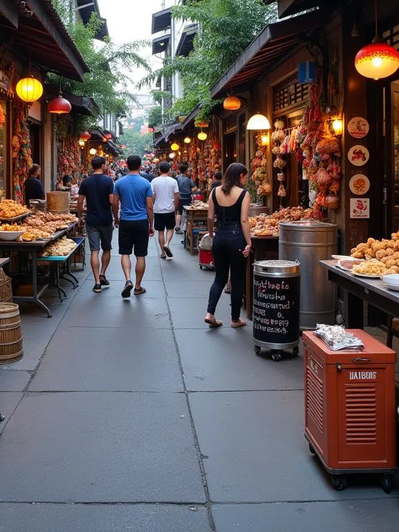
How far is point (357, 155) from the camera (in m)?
7.10
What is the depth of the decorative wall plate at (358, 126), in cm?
709.4
